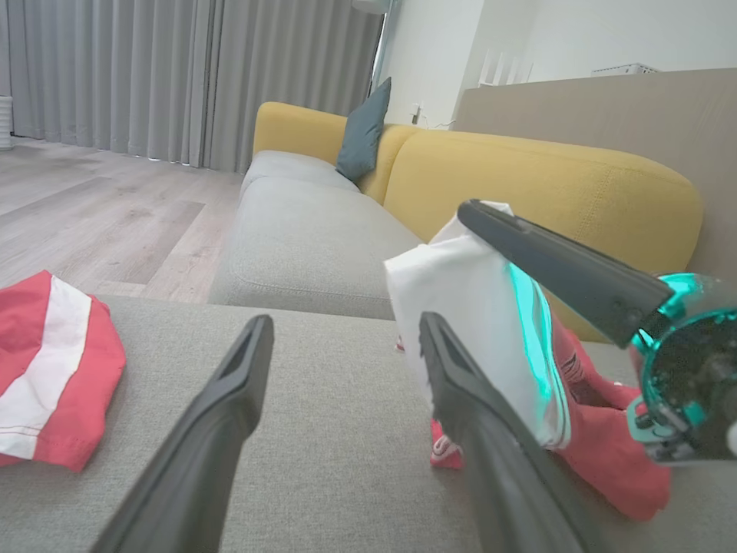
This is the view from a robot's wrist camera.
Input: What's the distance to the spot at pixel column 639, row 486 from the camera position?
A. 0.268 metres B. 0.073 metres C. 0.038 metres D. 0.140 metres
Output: A. 0.268 metres
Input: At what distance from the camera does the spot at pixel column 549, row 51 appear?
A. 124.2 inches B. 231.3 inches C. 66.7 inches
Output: C. 66.7 inches
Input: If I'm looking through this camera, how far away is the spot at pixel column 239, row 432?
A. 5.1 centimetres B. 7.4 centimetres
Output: B. 7.4 centimetres
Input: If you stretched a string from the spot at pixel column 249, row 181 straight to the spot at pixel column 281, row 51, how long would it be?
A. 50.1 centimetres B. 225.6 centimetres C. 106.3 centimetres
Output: B. 225.6 centimetres
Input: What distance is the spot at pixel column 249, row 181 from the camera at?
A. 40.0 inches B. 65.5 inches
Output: B. 65.5 inches
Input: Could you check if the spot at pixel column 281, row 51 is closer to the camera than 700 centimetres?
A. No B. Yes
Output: B. Yes
